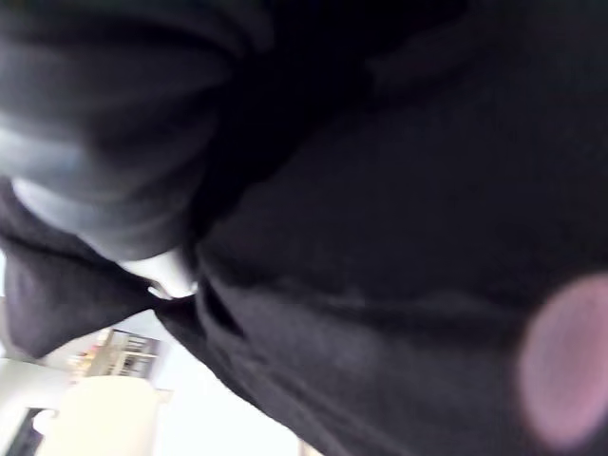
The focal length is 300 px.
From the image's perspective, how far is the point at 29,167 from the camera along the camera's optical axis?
7.6 cm

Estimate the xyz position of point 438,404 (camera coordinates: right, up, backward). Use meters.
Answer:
(0.037, -0.042, -0.079)

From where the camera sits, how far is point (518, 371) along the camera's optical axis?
7.3 cm

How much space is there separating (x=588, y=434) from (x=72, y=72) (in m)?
0.14

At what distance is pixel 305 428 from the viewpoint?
0.09 meters

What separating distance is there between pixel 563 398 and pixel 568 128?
0.216ft

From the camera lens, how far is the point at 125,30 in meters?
0.06

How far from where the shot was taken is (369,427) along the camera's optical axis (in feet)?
0.29

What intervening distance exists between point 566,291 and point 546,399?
0.03 m

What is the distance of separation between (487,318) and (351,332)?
1.40 inches

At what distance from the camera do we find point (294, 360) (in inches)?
3.13

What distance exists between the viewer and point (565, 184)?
0.250 ft

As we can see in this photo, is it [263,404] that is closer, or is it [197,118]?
[197,118]

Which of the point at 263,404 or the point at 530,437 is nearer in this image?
the point at 530,437

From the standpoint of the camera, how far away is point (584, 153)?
0.07 metres

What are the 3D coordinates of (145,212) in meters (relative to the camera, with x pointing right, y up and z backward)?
(-0.038, 0.008, -0.075)

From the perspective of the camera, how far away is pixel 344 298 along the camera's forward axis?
9.0 cm

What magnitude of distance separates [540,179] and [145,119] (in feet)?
0.34

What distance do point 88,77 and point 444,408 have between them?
0.12 metres

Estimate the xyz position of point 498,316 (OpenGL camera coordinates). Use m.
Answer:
(0.052, -0.019, -0.078)
